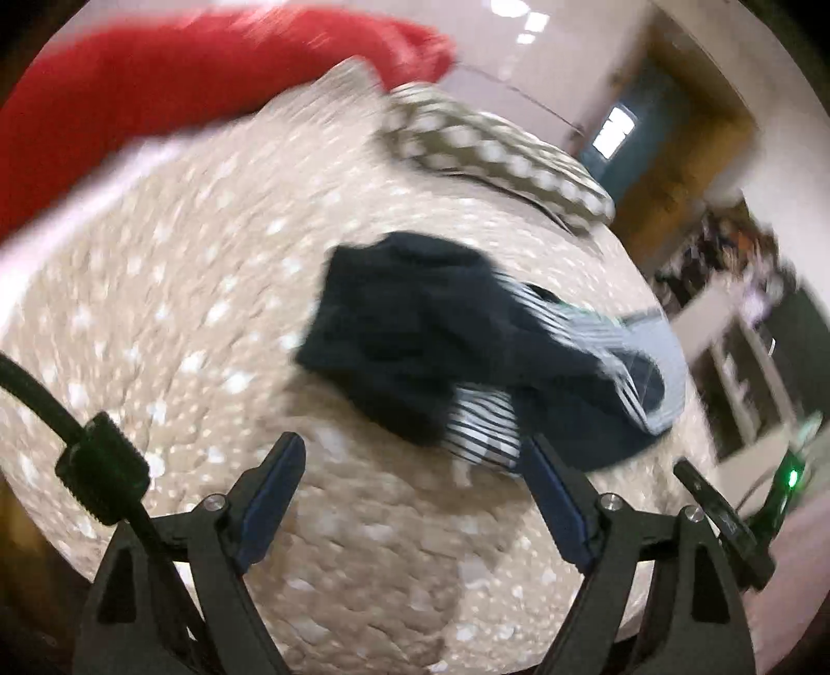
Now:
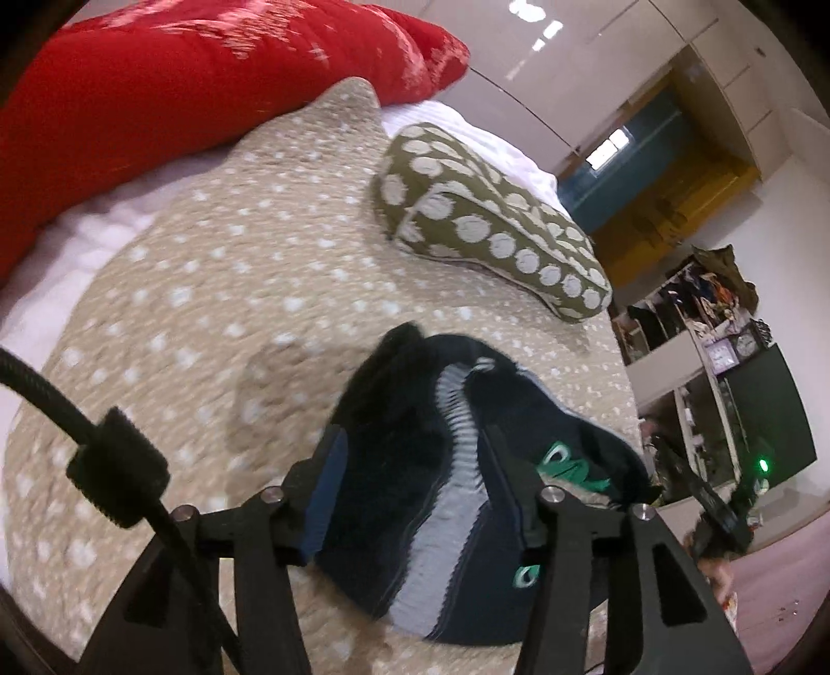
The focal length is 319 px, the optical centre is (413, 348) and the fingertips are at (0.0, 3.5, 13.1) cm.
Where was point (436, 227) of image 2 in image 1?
[430, 139]
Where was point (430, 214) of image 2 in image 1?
[424, 129]
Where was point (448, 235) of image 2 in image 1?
[442, 144]
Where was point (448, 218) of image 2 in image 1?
[439, 129]
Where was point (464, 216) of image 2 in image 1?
[451, 126]
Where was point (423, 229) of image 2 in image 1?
[421, 142]
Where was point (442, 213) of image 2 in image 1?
[432, 126]
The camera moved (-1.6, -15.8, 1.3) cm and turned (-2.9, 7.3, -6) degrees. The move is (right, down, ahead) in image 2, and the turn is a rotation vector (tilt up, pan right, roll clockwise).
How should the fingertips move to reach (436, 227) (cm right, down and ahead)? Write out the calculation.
Same point in image 1: (430, 139)
Lens distortion: too large to triangulate
Estimated depth ≈ 32.5 cm
Right of the camera ≈ 2.5 cm
Down from the camera ≈ -13.0 cm
Offset = (right, down, depth) − fingertips = (2.5, -13.0, 32.5) − (0.0, 3.5, 13.1) = (2.5, -16.5, 19.4) cm
If I closed now, would that point be between the fingertips? no
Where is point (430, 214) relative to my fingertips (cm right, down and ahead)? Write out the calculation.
Same point in image 1: (424, 129)
Lens distortion: too large to triangulate
Estimated depth ≈ 31.6 cm
Right of the camera ≈ 1.9 cm
Down from the camera ≈ -14.2 cm
Offset = (right, down, depth) − fingertips = (1.9, -14.2, 31.6) − (0.0, 3.5, 13.1) = (1.9, -17.7, 18.5) cm
If I closed now, would that point be between the fingertips? no
